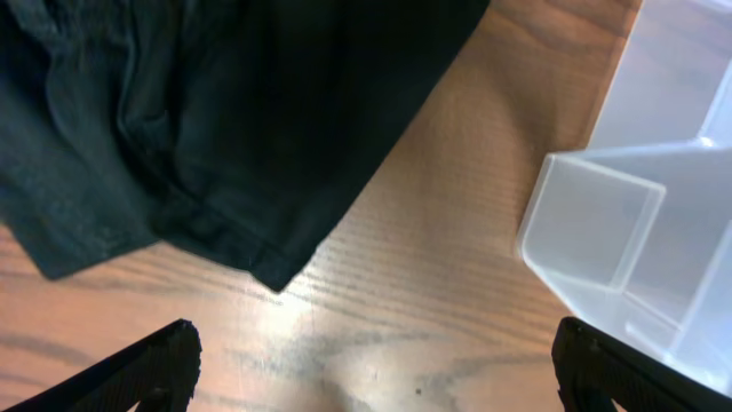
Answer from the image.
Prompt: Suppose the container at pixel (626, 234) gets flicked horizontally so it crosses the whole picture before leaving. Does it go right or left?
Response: Left

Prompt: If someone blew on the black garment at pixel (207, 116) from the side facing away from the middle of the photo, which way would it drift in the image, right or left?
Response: Right

